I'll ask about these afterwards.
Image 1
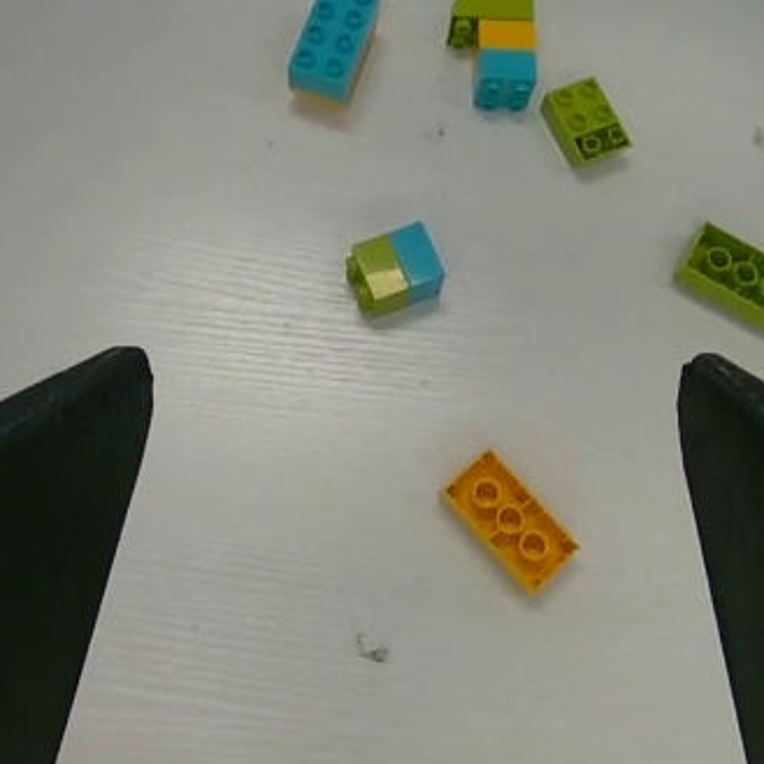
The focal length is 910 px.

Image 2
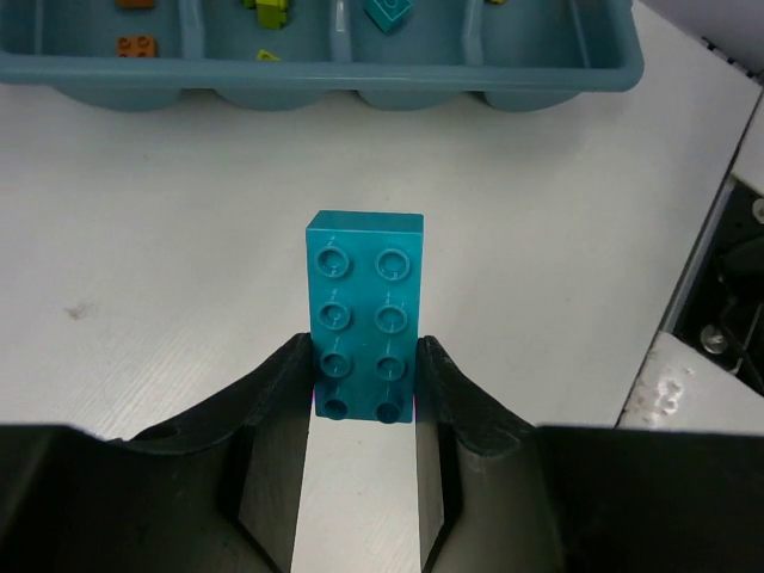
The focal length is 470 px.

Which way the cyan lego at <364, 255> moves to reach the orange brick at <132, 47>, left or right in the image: left.
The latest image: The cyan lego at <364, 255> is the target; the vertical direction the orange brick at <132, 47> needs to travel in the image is down.
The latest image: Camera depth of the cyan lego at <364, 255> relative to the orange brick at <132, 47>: closer.
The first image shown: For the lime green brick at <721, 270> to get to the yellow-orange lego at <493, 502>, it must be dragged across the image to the left.
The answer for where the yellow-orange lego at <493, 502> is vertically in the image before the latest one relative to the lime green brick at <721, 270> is down.
